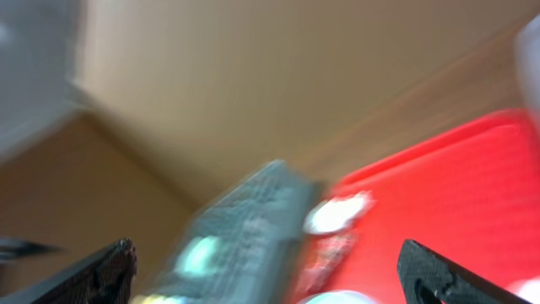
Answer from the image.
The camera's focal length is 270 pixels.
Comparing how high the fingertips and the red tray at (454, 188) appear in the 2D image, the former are lower.
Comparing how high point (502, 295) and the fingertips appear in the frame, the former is lower.
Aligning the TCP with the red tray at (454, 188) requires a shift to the right.
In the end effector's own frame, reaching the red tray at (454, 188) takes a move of 208 mm right, 94 mm down and 189 mm forward.
